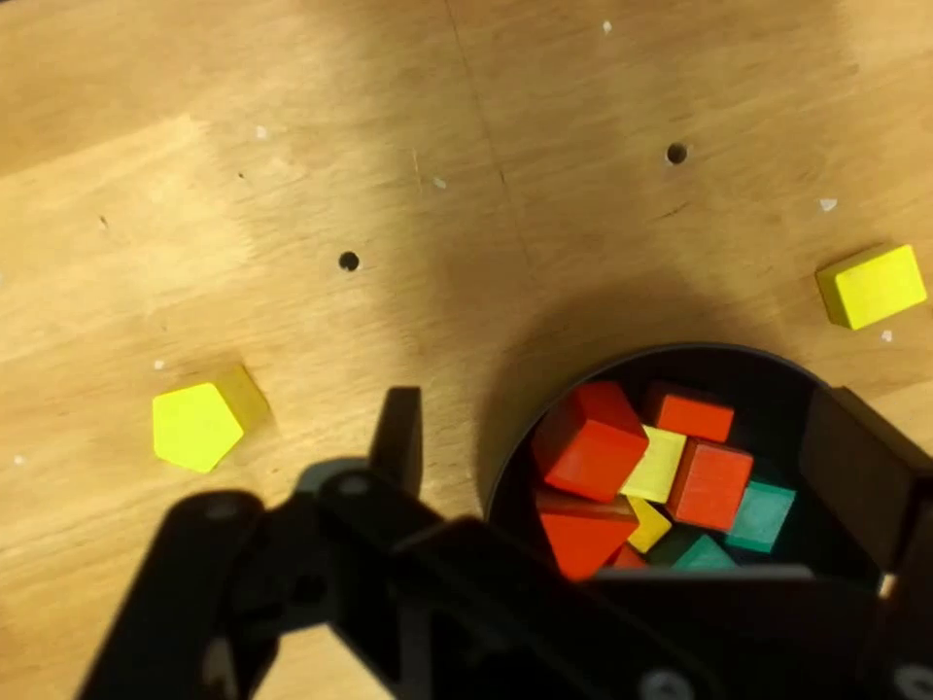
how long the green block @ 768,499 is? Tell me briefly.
That's around 0.033 m.
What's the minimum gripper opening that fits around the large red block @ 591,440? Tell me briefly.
0.045 m wide.
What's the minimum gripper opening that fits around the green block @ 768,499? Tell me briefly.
Roughly 0.022 m.
